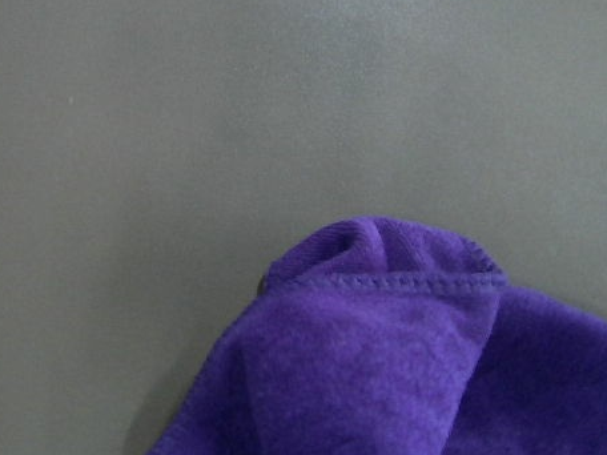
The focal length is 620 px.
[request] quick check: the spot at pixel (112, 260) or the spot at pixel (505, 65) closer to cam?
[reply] the spot at pixel (112, 260)
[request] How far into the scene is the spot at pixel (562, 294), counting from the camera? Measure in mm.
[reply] ~220 mm
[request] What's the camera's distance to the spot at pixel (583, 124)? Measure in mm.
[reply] ~230 mm
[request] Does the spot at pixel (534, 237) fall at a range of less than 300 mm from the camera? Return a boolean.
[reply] true
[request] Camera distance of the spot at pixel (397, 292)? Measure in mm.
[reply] ~182 mm
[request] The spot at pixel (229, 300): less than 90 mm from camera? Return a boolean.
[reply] false
